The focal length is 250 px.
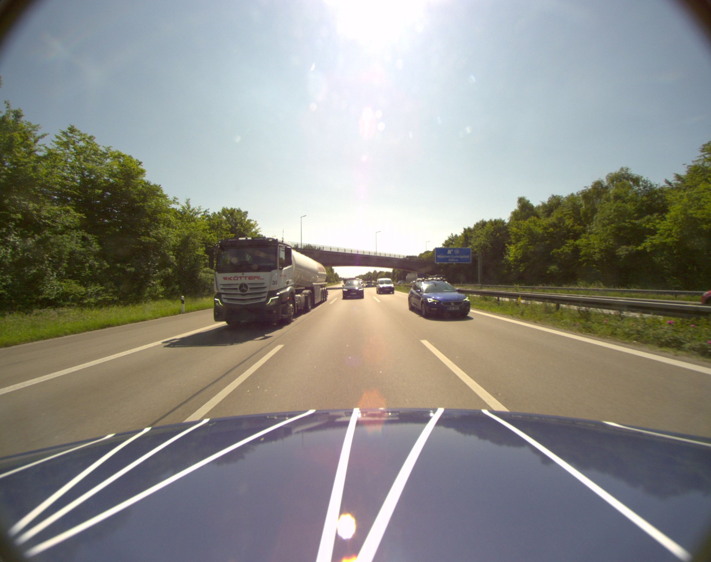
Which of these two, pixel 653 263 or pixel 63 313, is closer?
pixel 63 313

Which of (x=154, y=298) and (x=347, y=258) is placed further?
(x=347, y=258)

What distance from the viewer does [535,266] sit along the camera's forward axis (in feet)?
136

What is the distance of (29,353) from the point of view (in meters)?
6.95

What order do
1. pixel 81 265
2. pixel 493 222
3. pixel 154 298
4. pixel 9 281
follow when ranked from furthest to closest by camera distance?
pixel 493 222 > pixel 154 298 > pixel 81 265 > pixel 9 281

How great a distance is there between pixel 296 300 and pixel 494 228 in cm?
5742

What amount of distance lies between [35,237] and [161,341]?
1039 centimetres

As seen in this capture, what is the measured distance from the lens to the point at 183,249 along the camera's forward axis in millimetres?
21640

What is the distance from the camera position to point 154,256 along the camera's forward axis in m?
20.1

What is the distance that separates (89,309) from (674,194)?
2060 inches

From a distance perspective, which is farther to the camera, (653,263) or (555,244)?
(555,244)

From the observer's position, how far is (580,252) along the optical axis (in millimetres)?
33132

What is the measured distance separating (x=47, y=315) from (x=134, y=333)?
5.09 meters

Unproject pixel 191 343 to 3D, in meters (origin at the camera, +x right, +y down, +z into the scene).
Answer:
(-4.87, 1.76, 7.34)

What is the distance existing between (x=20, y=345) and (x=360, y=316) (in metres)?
11.2

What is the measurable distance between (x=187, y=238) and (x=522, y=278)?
169 ft

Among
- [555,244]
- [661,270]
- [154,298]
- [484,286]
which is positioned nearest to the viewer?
[154,298]

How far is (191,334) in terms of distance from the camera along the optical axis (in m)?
8.77

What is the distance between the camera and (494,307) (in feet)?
41.9

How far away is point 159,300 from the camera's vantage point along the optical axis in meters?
17.4

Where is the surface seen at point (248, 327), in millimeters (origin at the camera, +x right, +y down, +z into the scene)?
(-4260, 1716, 9841)

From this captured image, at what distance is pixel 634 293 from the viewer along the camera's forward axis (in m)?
22.8

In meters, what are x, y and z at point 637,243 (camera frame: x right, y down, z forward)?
(31.08, -4.45, 27.65)
